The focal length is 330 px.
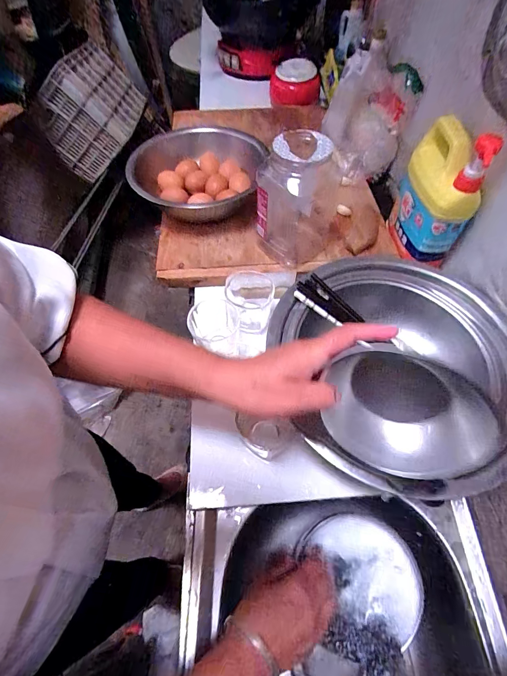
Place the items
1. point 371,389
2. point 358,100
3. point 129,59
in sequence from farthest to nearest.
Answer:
1. point 129,59
2. point 358,100
3. point 371,389

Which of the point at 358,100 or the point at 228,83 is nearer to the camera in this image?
the point at 358,100

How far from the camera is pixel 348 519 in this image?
45.2 centimetres

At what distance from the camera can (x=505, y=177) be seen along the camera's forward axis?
0.412 meters

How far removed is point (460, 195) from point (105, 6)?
208.4cm

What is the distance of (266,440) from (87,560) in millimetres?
230

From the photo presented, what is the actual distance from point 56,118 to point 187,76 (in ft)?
2.297

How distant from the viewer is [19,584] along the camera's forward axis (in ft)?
0.676

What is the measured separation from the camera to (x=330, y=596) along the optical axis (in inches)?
14.04

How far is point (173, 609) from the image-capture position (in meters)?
0.878

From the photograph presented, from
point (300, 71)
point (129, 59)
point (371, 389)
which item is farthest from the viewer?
point (129, 59)

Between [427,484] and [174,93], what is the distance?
199.8cm

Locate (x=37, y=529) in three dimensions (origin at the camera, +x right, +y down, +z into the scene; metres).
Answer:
(-0.142, 0.126, 0.214)

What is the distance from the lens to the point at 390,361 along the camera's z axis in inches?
11.28

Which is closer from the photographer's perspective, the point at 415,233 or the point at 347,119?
the point at 415,233

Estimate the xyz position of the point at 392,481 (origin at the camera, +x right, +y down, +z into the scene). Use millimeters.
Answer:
(138, 143, 322)

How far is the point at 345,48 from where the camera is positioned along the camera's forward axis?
0.905m

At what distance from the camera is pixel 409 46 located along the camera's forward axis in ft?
1.989

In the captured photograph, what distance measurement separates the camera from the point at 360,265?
48.6 cm

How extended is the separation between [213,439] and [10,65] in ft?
3.929

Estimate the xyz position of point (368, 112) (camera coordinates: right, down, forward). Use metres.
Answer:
(0.250, -0.492, 0.708)

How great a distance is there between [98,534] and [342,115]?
0.953m

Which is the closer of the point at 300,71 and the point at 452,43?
the point at 452,43
